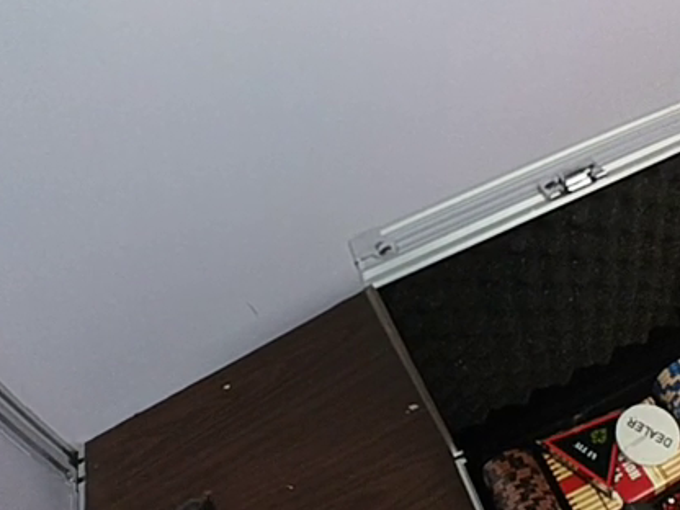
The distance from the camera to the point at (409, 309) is 25.3 cm.
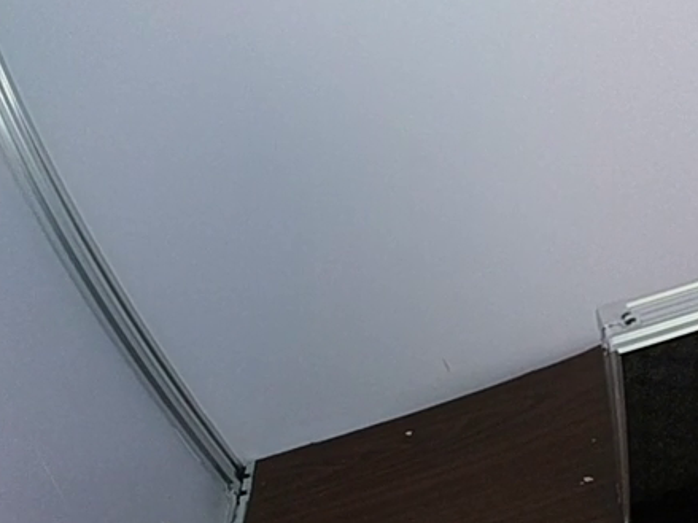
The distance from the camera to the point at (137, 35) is 45.0 cm.
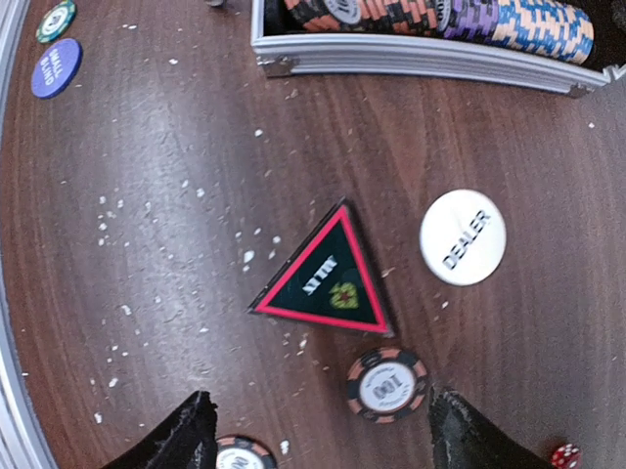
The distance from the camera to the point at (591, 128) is 16.1 cm.
